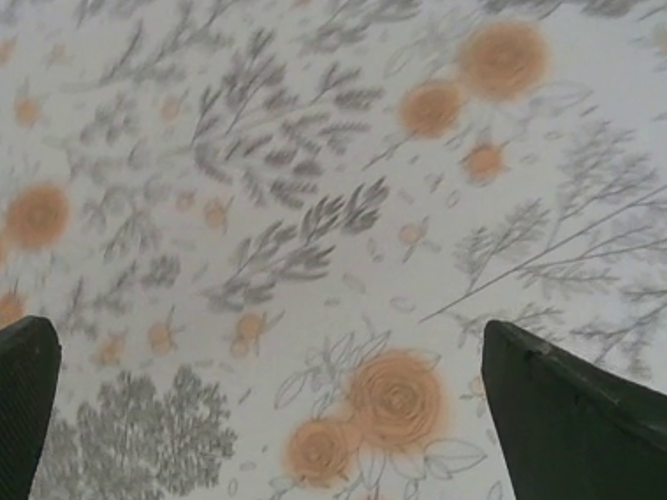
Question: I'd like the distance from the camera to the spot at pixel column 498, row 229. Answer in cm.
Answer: 33cm.

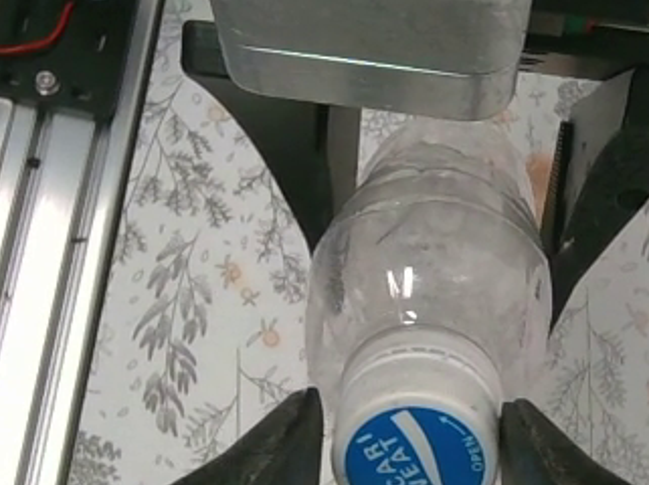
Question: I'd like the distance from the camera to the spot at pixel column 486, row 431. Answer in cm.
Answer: 13cm.

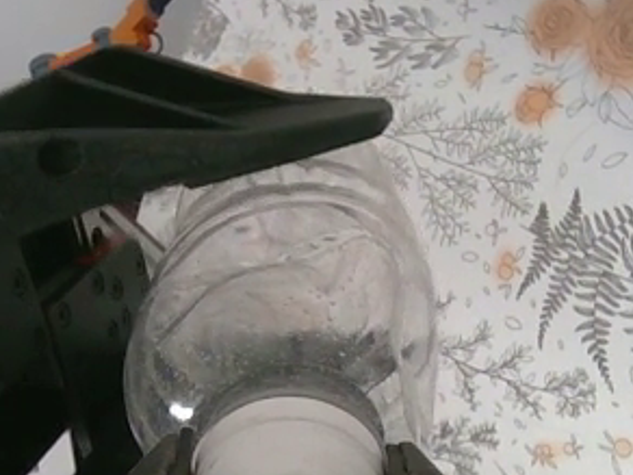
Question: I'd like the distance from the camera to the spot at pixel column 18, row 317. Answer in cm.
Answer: 20cm.

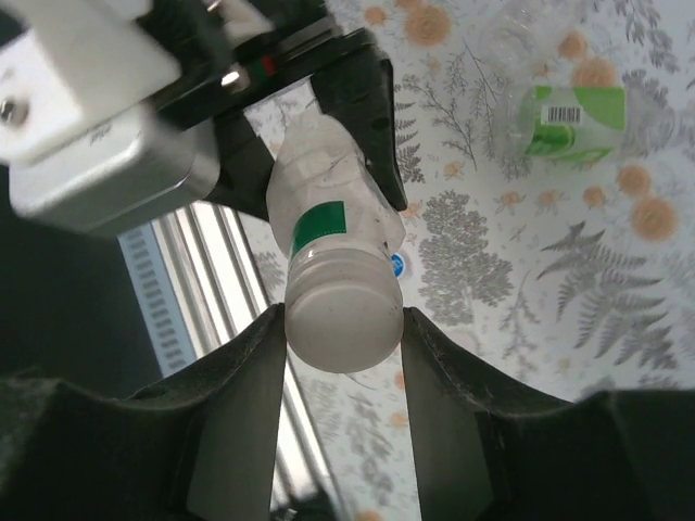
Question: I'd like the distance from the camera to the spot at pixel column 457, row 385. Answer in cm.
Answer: 8cm.

